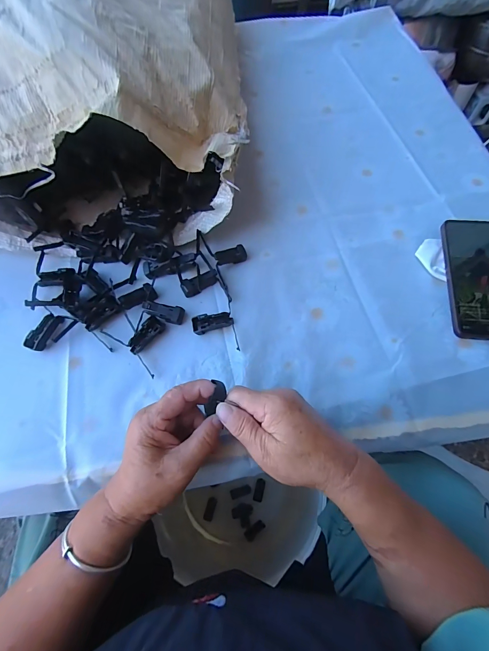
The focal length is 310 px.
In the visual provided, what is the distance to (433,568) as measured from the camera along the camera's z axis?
0.235m

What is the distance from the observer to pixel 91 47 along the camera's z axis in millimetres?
276

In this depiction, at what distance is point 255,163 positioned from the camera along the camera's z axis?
48.5 cm

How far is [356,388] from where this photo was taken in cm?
33.9

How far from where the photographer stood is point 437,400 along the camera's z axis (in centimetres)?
33.0

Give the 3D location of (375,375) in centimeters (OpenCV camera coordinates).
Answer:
(14.7, 5.6, 34.5)

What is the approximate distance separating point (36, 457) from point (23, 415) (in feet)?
0.157

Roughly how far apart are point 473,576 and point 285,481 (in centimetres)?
16.4

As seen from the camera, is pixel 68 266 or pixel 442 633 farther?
pixel 68 266

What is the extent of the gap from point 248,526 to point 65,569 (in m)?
0.549

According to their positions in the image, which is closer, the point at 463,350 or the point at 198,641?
the point at 198,641

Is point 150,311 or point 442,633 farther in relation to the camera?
point 150,311

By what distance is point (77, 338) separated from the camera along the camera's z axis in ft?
1.193

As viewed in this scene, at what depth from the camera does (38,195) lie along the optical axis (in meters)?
0.411

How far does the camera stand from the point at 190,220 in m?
0.415

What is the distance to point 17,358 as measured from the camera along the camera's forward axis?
35.6 cm

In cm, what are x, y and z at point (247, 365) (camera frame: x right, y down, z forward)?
(0.4, 4.5, 34.7)

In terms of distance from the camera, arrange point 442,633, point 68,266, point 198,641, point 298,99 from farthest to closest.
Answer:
point 298,99 > point 68,266 > point 442,633 > point 198,641

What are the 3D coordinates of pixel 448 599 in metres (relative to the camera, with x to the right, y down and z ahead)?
(0.154, 0.206, 0.231)

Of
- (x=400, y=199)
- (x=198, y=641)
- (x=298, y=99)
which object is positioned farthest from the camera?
(x=298, y=99)

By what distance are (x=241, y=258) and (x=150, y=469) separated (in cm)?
26.9

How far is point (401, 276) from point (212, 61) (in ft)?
1.145

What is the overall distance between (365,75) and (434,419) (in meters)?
0.654
